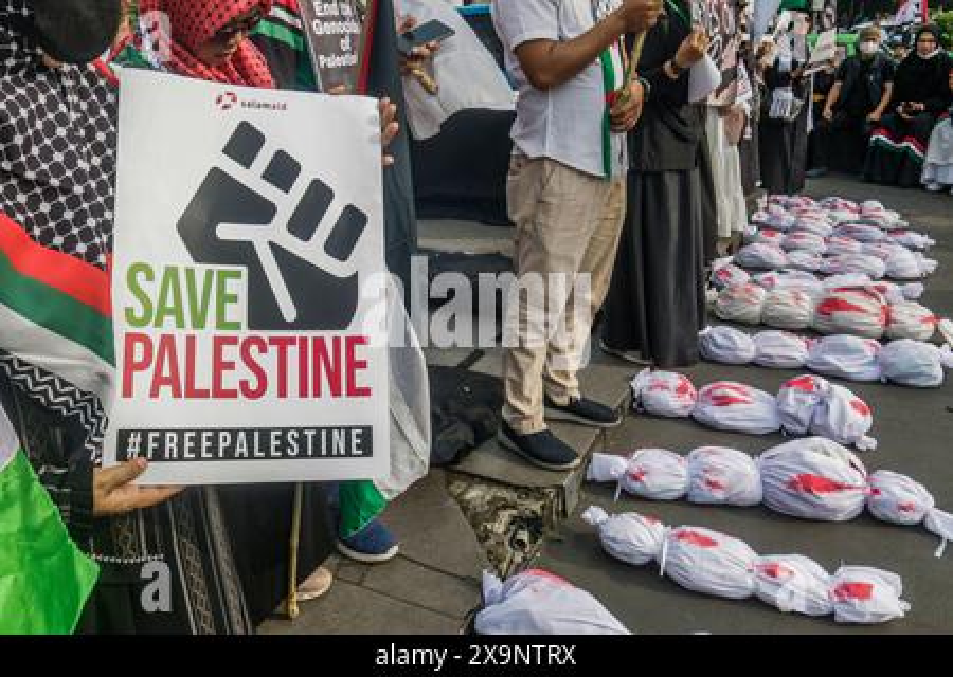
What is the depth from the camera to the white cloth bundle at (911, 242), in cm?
778.7
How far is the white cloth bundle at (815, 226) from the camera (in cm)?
769.3
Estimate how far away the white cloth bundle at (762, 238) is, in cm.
733.4
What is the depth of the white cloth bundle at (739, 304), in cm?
554.1
